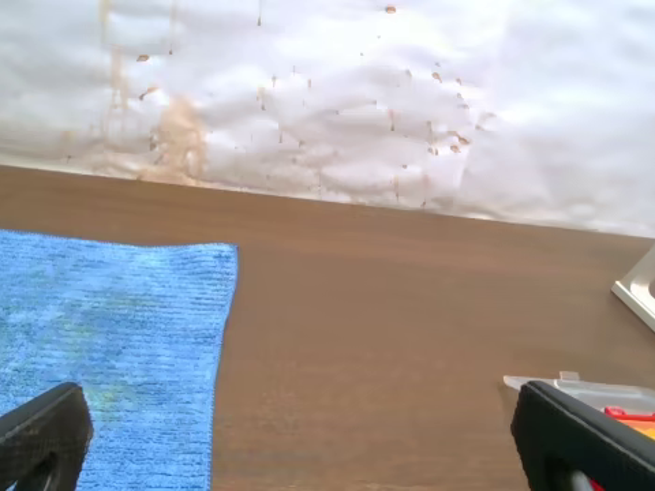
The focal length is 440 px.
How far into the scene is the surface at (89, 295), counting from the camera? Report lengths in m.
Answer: 0.367m
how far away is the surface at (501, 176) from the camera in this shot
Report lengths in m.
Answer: 0.641m
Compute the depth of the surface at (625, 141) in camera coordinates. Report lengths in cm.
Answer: 63.5cm
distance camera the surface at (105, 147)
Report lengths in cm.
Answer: 56.9cm
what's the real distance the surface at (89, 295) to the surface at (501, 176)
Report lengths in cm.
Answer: 54.4cm
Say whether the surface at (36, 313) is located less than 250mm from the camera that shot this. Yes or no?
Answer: No
